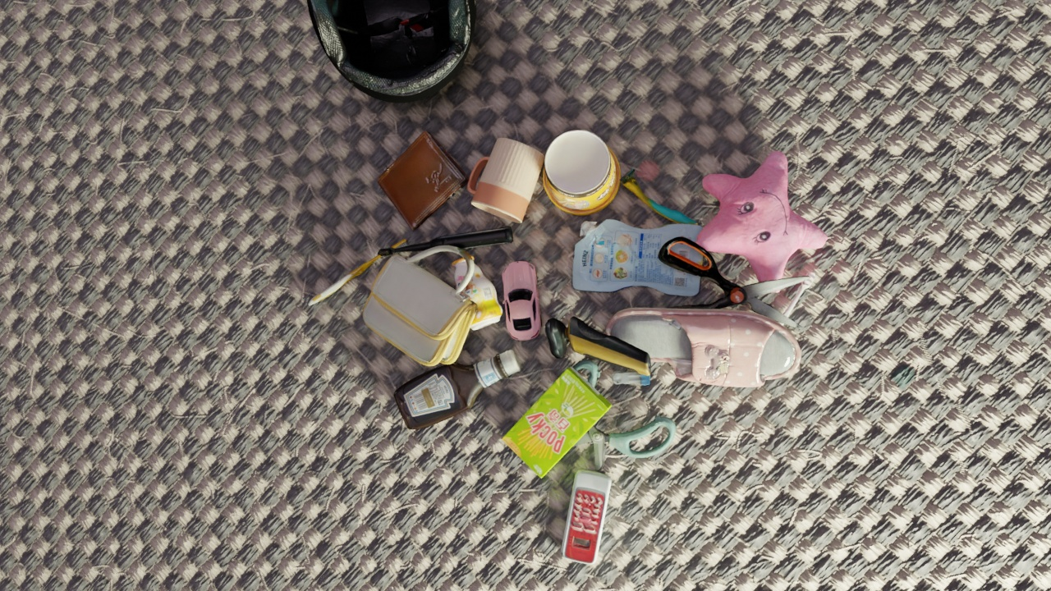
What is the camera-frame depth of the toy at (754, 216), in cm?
107.7
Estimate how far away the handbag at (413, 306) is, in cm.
111.9
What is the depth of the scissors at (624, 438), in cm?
111.6
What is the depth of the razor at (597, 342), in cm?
109.4
